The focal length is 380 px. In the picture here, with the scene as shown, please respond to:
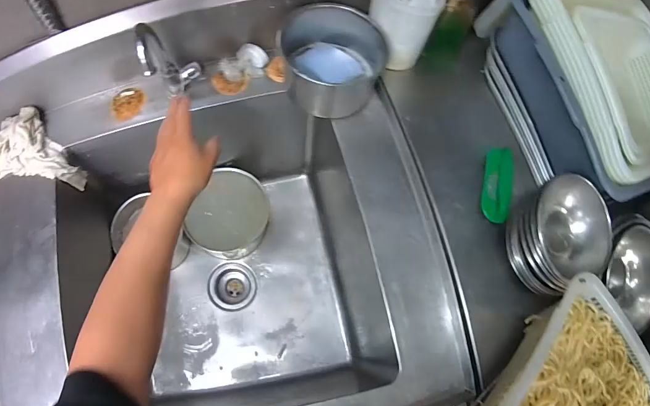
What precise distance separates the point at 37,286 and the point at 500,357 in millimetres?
787

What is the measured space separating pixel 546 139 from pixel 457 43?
0.246 meters

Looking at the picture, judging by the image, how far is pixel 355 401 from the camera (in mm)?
500

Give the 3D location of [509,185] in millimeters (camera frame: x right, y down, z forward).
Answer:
(308, -33, 579)

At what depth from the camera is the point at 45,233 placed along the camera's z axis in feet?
1.761

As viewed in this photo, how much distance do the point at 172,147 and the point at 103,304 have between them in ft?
0.739

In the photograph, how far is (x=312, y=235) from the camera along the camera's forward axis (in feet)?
3.141

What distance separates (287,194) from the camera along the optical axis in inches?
40.25

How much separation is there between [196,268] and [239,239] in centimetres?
18.1

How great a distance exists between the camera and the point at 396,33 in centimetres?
59.2

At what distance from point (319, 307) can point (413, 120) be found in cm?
49.9

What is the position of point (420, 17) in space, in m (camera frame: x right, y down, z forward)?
(0.172, -0.316, 0.584)

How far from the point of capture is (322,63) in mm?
653

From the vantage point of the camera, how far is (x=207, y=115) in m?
0.824

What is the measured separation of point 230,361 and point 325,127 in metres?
0.584

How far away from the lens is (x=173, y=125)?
0.476 m

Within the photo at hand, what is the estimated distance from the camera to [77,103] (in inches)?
25.94

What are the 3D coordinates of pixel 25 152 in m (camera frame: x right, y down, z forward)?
(-0.567, -0.112, 0.560)
